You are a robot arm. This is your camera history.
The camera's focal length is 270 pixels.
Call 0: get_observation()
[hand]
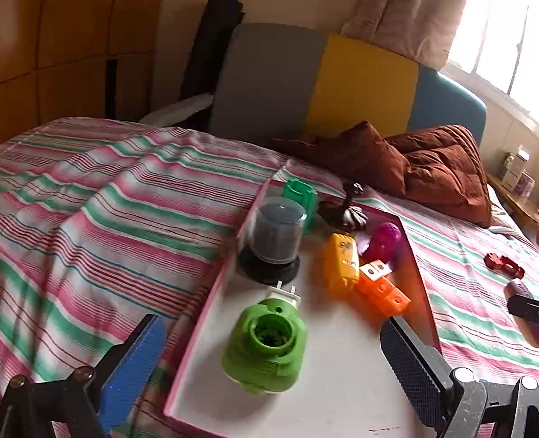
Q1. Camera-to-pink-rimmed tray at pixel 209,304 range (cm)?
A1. Around 18.1 centimetres.

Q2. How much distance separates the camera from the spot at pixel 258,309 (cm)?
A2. It's 17.5 centimetres away.

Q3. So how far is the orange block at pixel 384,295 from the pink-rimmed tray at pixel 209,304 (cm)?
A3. My estimate is 15.7 centimetres.

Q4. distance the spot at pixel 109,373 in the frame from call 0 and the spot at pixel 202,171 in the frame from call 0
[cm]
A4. That's roughly 36.8 centimetres.

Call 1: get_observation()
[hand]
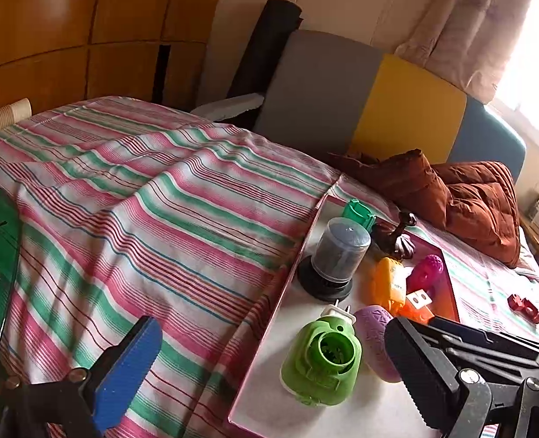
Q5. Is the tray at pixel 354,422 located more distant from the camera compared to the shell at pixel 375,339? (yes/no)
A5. No

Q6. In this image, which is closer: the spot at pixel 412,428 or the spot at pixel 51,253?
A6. Going with the spot at pixel 412,428.

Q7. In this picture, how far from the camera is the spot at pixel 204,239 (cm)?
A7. 27.7 centimetres.

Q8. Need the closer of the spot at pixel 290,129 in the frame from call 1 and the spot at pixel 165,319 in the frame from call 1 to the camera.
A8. the spot at pixel 165,319 in the frame from call 1

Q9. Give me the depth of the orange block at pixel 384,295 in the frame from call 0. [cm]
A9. Roughly 22.6 centimetres.

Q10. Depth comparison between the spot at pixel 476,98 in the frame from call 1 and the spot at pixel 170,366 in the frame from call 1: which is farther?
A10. That would be the spot at pixel 476,98 in the frame from call 1.

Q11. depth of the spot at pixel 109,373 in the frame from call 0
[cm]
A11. 6.3 centimetres from the camera.

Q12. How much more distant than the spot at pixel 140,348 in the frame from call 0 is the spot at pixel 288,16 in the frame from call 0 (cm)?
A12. 90.4 centimetres more distance.

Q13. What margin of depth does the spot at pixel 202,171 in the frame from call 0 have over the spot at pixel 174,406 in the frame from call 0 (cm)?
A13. Around 28.1 centimetres, I think.

